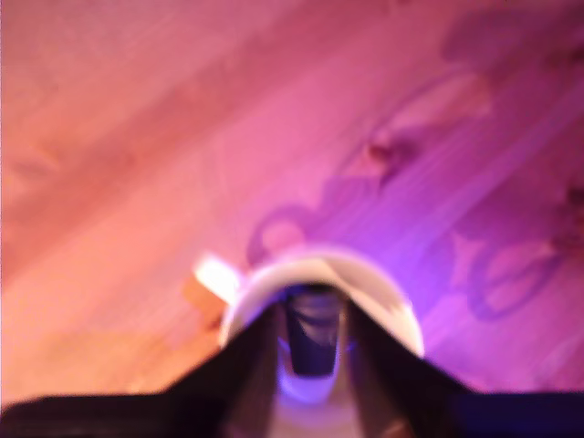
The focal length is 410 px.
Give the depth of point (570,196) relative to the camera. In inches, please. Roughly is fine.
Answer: Around 11 inches.
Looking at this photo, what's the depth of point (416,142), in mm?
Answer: Around 274 millimetres.
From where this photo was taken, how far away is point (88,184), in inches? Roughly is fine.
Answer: Around 10 inches.
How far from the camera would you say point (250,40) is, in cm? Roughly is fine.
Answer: Around 29 centimetres.
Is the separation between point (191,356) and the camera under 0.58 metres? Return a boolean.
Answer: True
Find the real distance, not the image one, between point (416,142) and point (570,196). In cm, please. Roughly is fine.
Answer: Around 10 centimetres.
